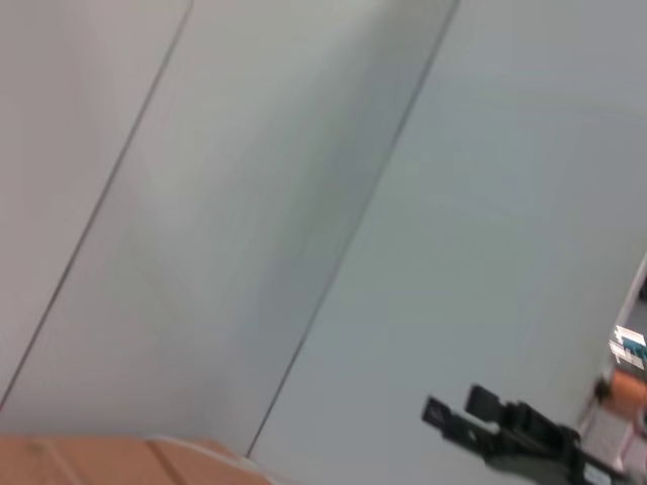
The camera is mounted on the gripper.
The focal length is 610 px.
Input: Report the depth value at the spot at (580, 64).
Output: 80.9 cm
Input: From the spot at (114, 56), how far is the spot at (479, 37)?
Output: 51.7 cm
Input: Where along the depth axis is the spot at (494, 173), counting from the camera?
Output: 82.6 cm
